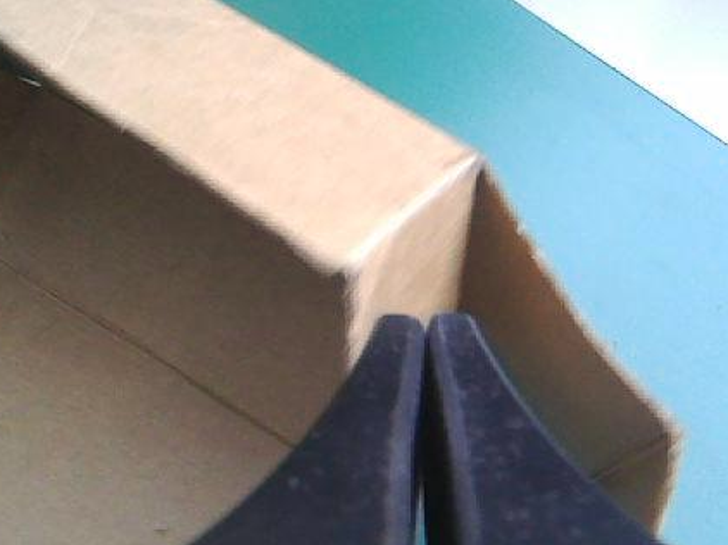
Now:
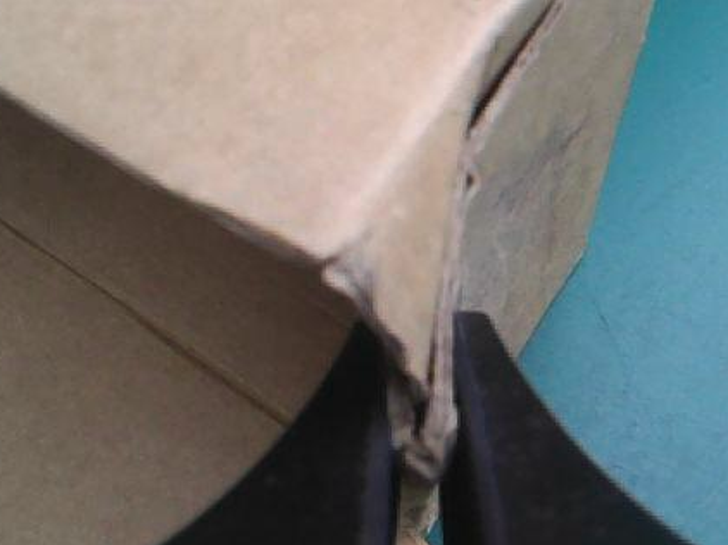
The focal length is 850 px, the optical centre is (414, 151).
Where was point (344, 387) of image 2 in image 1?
on the gripper
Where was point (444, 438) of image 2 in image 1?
moved
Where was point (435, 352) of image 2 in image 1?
moved
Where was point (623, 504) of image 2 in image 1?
on the gripper
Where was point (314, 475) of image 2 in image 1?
on the gripper
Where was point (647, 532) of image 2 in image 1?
on the gripper
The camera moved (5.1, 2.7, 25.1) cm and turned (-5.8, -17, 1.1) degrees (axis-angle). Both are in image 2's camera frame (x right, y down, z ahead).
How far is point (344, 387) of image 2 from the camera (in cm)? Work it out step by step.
Match in image 1: it moves with the camera, so can't triangulate
Estimated depth ≈ 9.6 cm
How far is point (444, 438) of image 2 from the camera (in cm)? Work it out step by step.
Match in image 1: it moved, so can't triangulate
Estimated depth ≈ 9.9 cm
